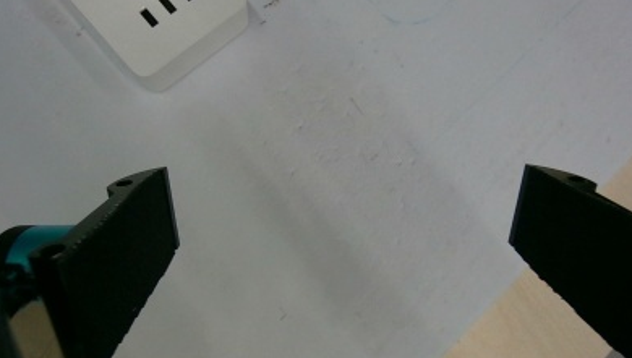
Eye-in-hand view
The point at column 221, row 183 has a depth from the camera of 0.239 meters.
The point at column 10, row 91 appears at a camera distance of 0.221 meters.
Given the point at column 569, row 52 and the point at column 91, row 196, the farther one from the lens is the point at column 569, row 52.
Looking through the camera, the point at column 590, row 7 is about 0.301 meters away.
